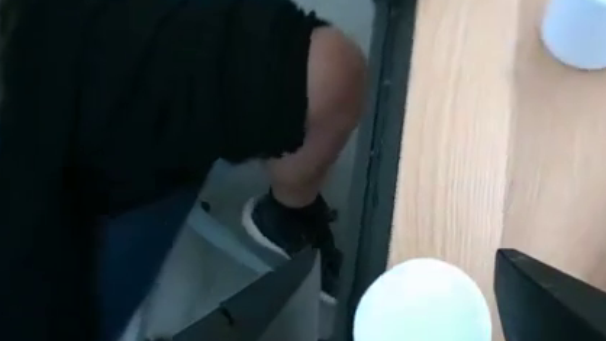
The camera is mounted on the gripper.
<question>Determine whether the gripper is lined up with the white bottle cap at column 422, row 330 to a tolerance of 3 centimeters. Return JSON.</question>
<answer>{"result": true}</answer>
